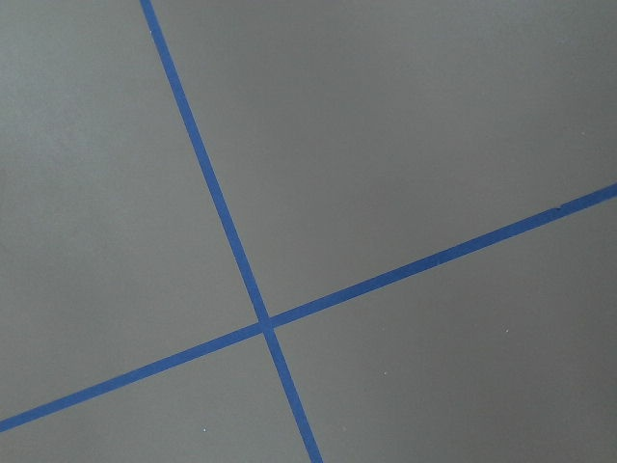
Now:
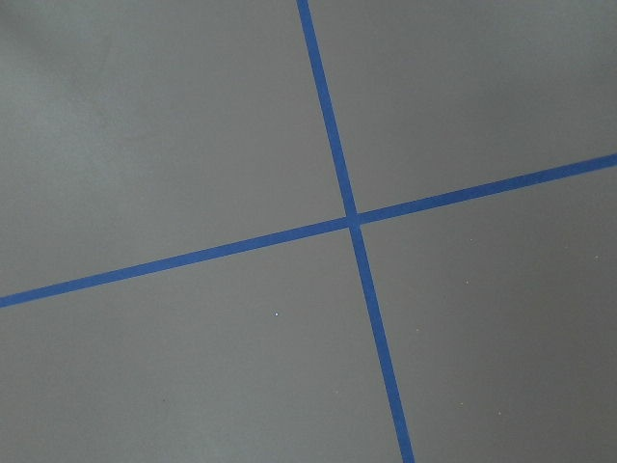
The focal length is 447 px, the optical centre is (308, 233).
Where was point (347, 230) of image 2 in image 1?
[261, 335]
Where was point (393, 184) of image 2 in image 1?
[300, 284]
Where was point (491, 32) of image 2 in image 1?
[371, 121]
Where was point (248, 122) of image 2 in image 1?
[149, 241]
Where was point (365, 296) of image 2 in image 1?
[289, 400]
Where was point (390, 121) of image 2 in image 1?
[288, 221]
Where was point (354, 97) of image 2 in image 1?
[249, 203]
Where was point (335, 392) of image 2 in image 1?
out of view
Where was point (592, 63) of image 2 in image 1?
[474, 138]
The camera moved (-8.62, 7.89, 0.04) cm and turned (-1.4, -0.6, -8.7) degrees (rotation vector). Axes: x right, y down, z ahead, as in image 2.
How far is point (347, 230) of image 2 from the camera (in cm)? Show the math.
In image 1: (261, 335)
Lens distortion: small
Corrected for the turn = (261, 335) rotated by (1.4, 0.6, 8.7) degrees = (252, 316)
Disparity in x = 252 - 347 = -95 px
Pixels from centre = 252 - 308 = -56 px
Depth = (focal length * move right - pixels from centre * move ahead) / disparity = (447 * (-8.62) - (-56) * 0.04) / (-95) = (-3853.14 - (-2.24)) / (-95) = -3850.9 / (-95) = 40.5 cm
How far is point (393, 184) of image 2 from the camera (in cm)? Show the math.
In image 1: (300, 284)
Lens distortion: small
Corrected for the turn = (300, 284) rotated by (1.4, 0.6, 8.7) degrees = (298, 272)
Disparity in x = 298 - 393 = -95 px
Pixels from centre = 298 - 308 = -10 px
Depth = (focal length * move right - pixels from centre * move ahead) / disparity = (447 * (-8.62) - (-10) * 0.04) / (-95) = (-3853.14 - (-0.4)) / (-95) = -3852.74 / (-95) = 40.6 cm
